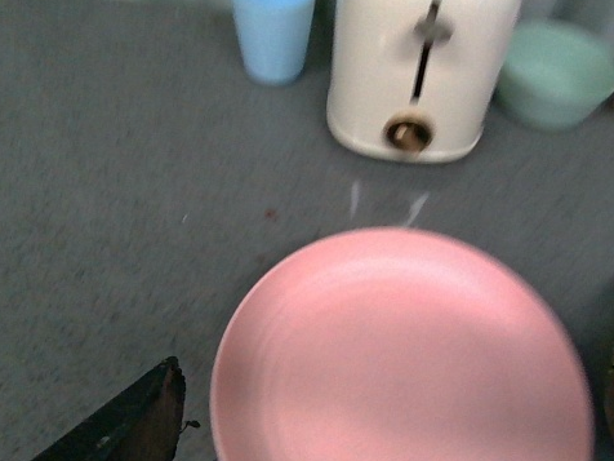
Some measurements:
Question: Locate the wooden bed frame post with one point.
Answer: not visible

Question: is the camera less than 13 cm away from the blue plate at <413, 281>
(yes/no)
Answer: not in this picture

